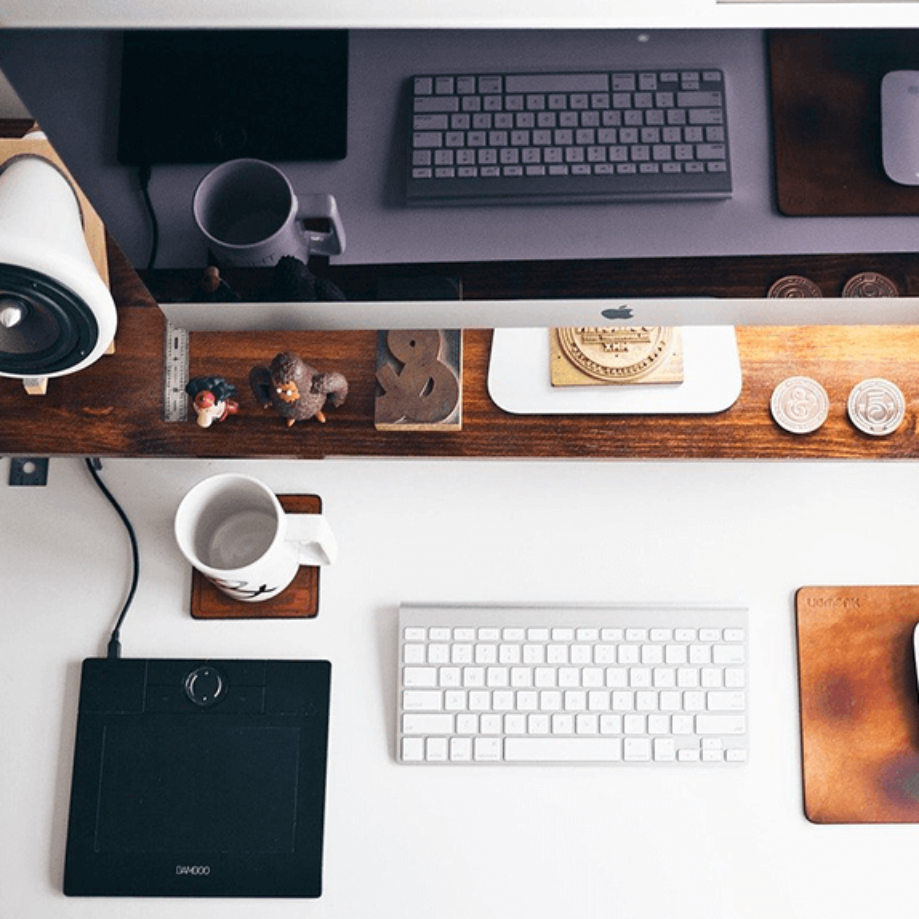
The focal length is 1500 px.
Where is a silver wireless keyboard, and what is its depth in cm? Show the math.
Location: (570, 684)
Edges: (397, 684), (746, 684)
Size in pixels = 746 - 397 = 349 px
Real size: about 26.9 cm
Depth = focal length * real size / size in pixels = 1500 * 26.9 / 349 = 115.6 cm
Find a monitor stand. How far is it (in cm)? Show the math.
Location: (689, 396)
Edges: (487, 377), (740, 377)
Size in pixels = 740 - 487 = 253 px
Real size: about 19.0 cm
Depth = focal length * real size / size in pixels = 1500 * 19.0 / 253 = 112.6 cm
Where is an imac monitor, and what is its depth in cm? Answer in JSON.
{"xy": [678, 248], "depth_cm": 94.3}
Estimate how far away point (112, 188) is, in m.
0.930
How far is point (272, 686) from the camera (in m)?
1.146
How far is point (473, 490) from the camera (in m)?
1.194
